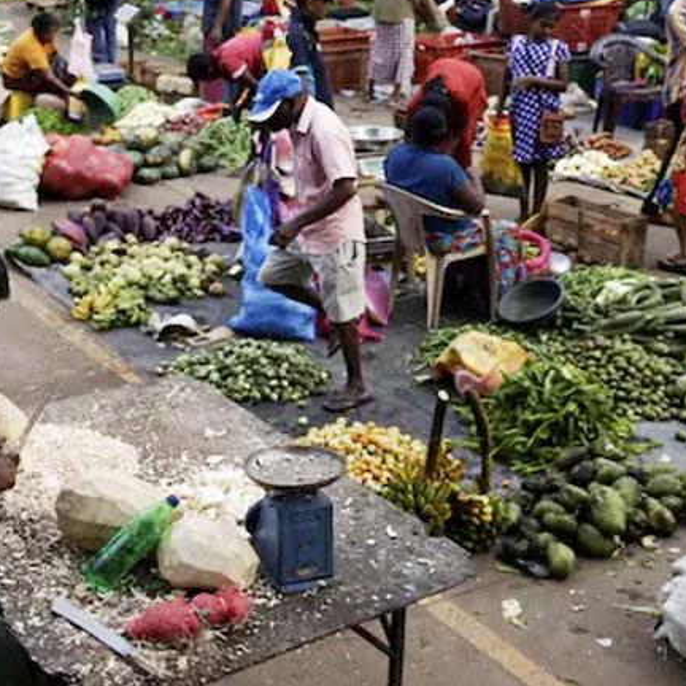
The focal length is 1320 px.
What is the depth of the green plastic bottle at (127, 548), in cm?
385.4
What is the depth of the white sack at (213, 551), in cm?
377.5
